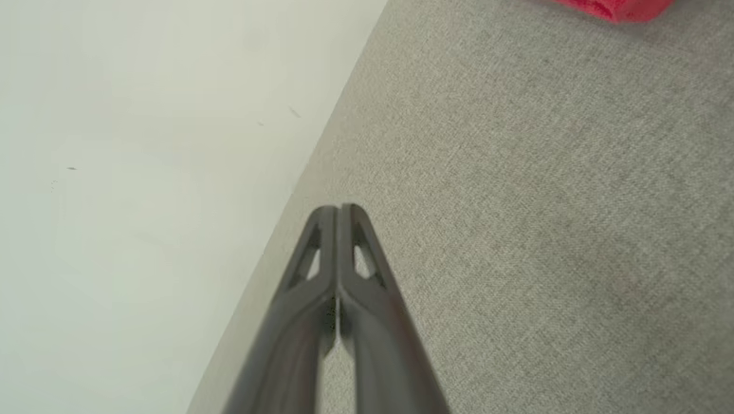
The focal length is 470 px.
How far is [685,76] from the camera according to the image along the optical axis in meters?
0.155

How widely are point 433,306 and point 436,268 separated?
0.019 m

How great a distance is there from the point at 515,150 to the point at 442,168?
0.054 meters

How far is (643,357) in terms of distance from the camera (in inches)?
5.66

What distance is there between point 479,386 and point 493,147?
4.36 inches

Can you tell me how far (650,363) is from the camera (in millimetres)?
142

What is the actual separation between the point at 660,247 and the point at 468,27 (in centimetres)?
18.7

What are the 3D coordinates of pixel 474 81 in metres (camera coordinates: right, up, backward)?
(0.061, 0.071, -0.261)

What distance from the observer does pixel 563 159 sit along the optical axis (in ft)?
0.615

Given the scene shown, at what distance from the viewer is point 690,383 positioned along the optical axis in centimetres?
13.2

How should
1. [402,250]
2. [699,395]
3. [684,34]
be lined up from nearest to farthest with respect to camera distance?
[699,395], [684,34], [402,250]

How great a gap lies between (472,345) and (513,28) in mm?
163

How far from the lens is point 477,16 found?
0.281 metres

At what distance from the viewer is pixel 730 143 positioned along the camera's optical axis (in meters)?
0.138

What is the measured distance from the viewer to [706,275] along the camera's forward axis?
135 millimetres

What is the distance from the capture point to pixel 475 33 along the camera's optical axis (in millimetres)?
277

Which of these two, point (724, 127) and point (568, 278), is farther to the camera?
point (568, 278)

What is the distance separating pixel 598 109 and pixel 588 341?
8.8 cm

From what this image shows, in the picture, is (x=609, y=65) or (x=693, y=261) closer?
(x=693, y=261)

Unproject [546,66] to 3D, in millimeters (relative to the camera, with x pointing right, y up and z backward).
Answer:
(82, 64, -212)

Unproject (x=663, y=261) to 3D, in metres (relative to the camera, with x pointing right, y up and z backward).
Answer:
(0.093, -0.017, -0.146)

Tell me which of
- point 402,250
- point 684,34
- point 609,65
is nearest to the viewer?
point 684,34

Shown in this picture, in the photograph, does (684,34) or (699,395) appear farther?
(684,34)
